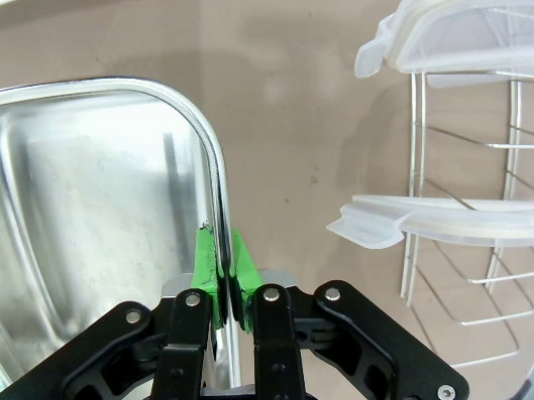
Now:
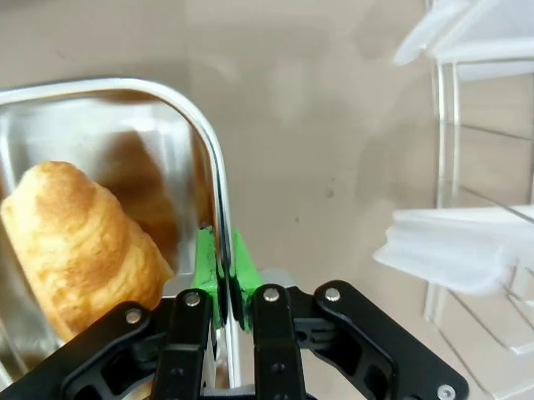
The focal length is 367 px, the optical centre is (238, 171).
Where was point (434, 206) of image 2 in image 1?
[406, 195]
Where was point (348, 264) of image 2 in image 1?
[329, 242]
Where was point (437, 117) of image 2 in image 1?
[411, 119]
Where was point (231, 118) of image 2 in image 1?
[233, 115]
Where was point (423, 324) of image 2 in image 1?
[399, 302]
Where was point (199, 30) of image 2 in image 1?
[209, 41]
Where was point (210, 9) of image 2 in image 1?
[218, 24]
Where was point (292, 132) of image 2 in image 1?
[283, 128]
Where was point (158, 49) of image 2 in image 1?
[175, 56]
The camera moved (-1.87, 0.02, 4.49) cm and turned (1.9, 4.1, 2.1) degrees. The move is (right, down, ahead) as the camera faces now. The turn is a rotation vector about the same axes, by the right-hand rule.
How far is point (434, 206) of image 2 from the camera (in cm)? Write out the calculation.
Same point in image 1: (406, 195)
Lens distortion: too large to triangulate
Depth ≈ 20.7 cm
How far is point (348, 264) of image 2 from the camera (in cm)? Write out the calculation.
Same point in image 1: (329, 242)
Lens distortion: too large to triangulate
Depth ≈ 21.8 cm
